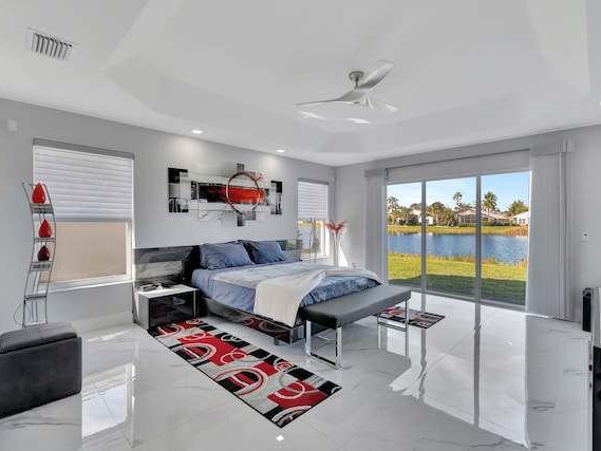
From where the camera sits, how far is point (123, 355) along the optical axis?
319 centimetres

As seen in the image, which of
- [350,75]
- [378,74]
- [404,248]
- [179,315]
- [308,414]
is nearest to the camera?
[308,414]

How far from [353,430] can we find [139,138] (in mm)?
4082

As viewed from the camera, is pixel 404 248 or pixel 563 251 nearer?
pixel 563 251

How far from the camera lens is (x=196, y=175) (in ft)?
15.8

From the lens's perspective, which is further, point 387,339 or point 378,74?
point 387,339

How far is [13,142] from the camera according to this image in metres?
3.38

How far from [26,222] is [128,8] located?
8.82 ft

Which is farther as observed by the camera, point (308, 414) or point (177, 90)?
point (177, 90)

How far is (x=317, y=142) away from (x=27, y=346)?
14.4 ft

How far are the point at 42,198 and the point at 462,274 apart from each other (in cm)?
592

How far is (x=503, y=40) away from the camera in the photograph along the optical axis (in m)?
2.58

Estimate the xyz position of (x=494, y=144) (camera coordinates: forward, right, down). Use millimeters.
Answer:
(4783, 2952, -1233)

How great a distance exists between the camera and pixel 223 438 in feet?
6.53

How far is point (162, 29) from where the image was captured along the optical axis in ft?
8.19

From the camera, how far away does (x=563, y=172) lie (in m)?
4.14

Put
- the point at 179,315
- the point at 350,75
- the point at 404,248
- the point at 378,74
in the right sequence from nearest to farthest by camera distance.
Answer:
1. the point at 378,74
2. the point at 350,75
3. the point at 179,315
4. the point at 404,248

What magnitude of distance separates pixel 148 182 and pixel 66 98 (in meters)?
1.27

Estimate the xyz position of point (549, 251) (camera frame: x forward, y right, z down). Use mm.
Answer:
(4239, 3372, 357)

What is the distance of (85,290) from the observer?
3827 mm

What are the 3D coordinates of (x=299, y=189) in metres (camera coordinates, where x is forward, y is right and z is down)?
(6.42, -0.01, -0.72)

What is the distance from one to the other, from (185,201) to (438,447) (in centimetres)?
412

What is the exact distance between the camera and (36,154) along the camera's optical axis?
352 centimetres
